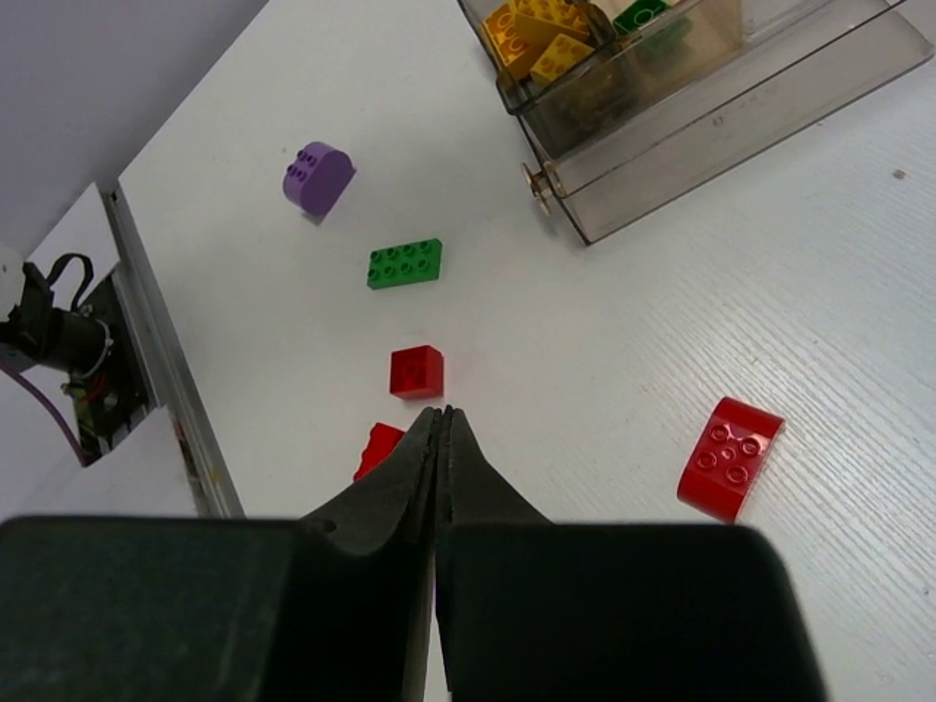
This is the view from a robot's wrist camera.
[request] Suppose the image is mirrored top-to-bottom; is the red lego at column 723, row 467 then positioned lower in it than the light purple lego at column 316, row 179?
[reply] No
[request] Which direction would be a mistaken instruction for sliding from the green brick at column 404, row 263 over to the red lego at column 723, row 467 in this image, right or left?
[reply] Left
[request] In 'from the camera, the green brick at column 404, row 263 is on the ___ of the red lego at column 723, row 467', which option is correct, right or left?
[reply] Left
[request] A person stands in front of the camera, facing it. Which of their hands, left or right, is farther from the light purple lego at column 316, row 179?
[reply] Left
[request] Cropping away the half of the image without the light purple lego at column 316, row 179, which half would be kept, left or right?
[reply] Left
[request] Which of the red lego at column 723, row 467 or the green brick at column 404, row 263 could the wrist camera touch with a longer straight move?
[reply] The green brick
